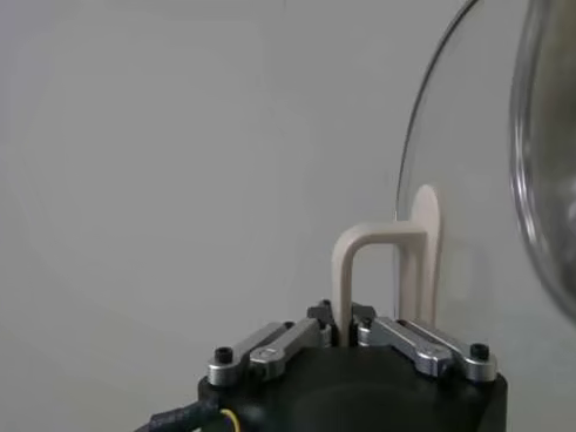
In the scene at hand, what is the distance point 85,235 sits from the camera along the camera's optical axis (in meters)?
0.618

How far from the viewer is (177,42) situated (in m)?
0.539

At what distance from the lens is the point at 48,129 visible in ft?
1.969

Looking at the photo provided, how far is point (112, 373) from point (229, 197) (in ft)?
1.191

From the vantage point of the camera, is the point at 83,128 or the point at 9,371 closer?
the point at 83,128

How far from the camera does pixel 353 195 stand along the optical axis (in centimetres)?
52.4

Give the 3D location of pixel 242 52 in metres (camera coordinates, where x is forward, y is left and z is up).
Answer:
(0.523, 0.060, 0.219)

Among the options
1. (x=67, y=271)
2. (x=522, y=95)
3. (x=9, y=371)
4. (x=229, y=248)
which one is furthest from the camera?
(x=9, y=371)

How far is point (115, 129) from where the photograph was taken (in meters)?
0.580

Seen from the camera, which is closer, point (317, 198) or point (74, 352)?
point (317, 198)

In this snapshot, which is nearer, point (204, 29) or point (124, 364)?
point (204, 29)

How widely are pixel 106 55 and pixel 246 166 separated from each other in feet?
0.828

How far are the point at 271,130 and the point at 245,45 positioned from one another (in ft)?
0.383

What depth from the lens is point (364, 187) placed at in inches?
20.46

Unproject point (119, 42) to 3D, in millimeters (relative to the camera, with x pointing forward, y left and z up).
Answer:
(557, 234, 241)

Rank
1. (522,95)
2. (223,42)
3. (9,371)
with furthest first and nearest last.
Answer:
(9,371), (223,42), (522,95)

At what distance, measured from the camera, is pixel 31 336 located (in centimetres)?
67.3

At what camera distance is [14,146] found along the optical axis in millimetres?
616

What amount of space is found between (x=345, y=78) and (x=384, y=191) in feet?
0.519

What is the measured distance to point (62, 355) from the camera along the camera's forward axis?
66.8cm

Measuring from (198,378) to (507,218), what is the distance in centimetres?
52.0

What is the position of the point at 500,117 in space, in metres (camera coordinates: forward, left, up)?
(0.467, -0.269, 0.124)

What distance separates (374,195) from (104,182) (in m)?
0.399
